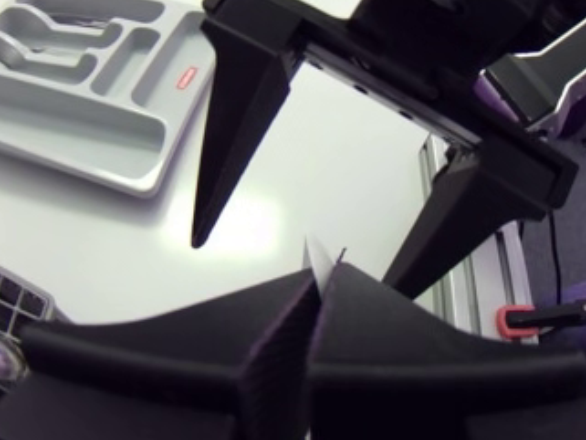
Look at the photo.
### Of the worktop at (276, 168) and point (313, 88), which sits deeper in the scene?
The more distant is point (313, 88).

### Depth-wise, which is further back, point (404, 141) or point (114, 366)?
My answer is point (404, 141).

### Straight-line distance, the worktop at (276, 168) to point (404, 141)?
It's about 158 mm.

### Depth reading at point (22, 101)?
Around 403 mm.

### what is distance of point (324, 196) to the camera
It's roughly 413 mm from the lens.

### Depth check: is point (134, 260) in front of point (269, 156) from the camera's point of view?
yep

